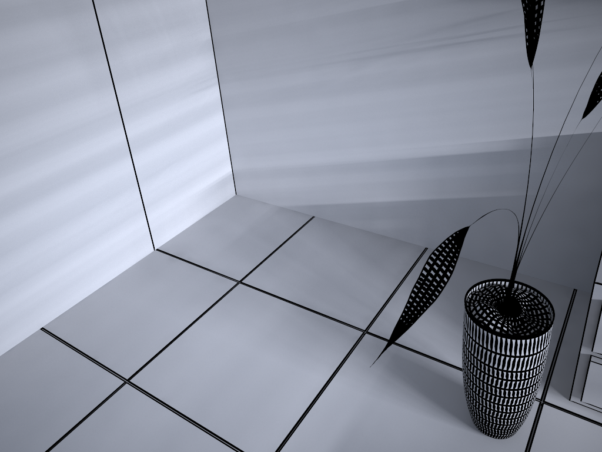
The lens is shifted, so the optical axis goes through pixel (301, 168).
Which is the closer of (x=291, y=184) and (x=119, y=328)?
(x=119, y=328)

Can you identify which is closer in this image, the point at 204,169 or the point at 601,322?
the point at 601,322

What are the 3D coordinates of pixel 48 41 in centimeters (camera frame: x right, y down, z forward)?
(-91, -46, 187)

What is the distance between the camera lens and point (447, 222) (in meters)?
2.21

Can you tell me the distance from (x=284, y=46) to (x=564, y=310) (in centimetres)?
155

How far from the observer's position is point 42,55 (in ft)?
6.10

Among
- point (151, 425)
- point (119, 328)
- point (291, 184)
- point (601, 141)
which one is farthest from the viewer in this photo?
point (291, 184)

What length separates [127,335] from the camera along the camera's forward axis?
1.98 meters

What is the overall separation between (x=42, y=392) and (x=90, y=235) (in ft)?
2.06

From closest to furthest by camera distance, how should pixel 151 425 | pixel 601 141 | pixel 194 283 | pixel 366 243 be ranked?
pixel 151 425, pixel 601 141, pixel 194 283, pixel 366 243

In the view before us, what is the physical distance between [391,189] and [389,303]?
0.52m

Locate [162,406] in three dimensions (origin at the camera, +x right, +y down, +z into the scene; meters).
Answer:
(-0.45, 0.77, 1.67)

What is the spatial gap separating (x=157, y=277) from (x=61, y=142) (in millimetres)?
719

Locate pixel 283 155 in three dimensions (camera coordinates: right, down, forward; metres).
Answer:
(-0.09, -0.06, 2.60)

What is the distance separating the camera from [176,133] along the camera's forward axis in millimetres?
2468

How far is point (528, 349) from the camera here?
4.14 ft

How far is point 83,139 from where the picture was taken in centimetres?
206

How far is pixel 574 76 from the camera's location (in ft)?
5.60

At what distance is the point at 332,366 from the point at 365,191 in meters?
0.87

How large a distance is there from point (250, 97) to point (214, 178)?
1.61 ft

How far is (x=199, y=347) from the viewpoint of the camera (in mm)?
1895

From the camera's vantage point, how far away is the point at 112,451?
5.07 feet

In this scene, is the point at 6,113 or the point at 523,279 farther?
the point at 523,279
